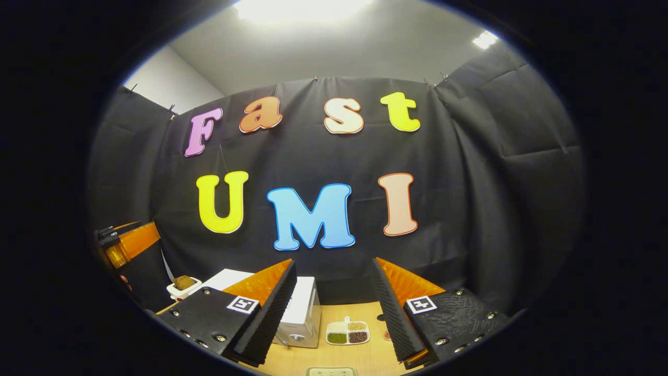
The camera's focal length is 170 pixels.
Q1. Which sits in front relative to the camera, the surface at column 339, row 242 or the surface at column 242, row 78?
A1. The nearer one is the surface at column 339, row 242.

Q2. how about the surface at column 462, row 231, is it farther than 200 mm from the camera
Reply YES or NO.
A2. YES

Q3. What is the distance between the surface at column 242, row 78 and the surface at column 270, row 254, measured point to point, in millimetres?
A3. Straight line: 2269 mm.

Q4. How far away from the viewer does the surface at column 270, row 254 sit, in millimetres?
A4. Estimated at 617 mm.

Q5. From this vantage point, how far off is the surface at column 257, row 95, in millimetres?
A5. Depth: 694 mm.

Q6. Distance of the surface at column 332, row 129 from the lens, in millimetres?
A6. Estimated at 675 mm.

